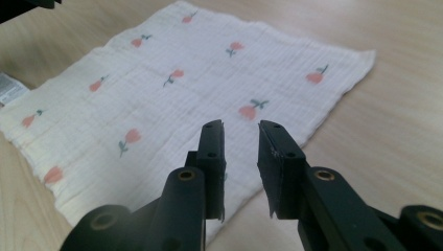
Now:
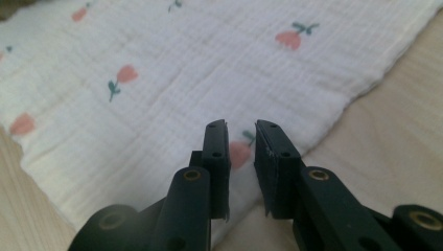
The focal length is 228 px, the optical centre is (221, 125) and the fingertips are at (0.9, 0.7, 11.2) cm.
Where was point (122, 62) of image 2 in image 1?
[129, 126]
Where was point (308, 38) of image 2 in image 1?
[261, 111]
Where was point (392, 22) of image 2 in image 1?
[315, 102]
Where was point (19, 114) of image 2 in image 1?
[51, 167]
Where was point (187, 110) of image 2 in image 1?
[176, 164]
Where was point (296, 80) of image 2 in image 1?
[250, 142]
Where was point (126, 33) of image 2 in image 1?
[132, 104]
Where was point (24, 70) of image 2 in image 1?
[53, 130]
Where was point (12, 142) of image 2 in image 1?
[44, 188]
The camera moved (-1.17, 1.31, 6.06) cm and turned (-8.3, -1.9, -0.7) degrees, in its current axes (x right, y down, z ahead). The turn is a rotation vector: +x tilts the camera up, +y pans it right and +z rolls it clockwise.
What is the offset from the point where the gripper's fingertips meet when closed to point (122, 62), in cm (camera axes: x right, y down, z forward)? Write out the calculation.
In image 1: (129, 126)
Lens distortion: small
Corrected for the turn = (129, 126) rotated by (8.3, 1.9, 0.7) degrees = (137, 92)
Shift in y = 92 - 62 = 30 px
Pixels from centre = 92 - 125 = -33 px
Depth = (focal length * move down - pixels from centre * move ahead) / shift = (228 * 1.31 - (-33) * 6.06) / 30 = (298.68 - (-199.98)) / 30 = 498.66 / 30 = 16.6 cm
Right of the camera = (x - centre x) * depth / focal length = (122 - 221) * 16.6 / 228 = -7.2 cm
Down from the camera = (y - centre y) * depth / focal length = (62 - 125) * 16.6 / 228 = -4.6 cm
Offset = (right, down, depth) - fingertips = (-7.2, -4.6, 16.6) - (0.9, 0.7, 11.2) = (-8.1, -5.3, 5.4) cm
Between the fingers? no
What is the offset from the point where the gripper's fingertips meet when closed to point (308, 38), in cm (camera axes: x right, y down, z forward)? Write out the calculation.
In image 1: (261, 111)
Lens distortion: small
Corrected for the turn = (261, 111) rotated by (8.3, 1.9, 0.7) degrees = (270, 78)
Shift in y = 78 - 38 = 40 px
Pixels from centre = 78 - 125 = -47 px
Depth = (focal length * move down - pixels from centre * move ahead) / shift = (228 * 1.31 - (-47) * 6.06) / 40 = (298.68 - (-284.82)) / 40 = 583.5 / 40 = 14.6 cm
Right of the camera = (x - centre x) * depth / focal length = (308 - 221) * 14.6 / 228 = 5.6 cm
Down from the camera = (y - centre y) * depth / focal length = (38 - 125) * 14.6 / 228 = -5.6 cm
Offset = (right, down, depth) - fingertips = (5.6, -5.6, 14.6) - (0.9, 0.7, 11.2) = (4.7, -6.3, 3.4) cm
Between the fingers? no
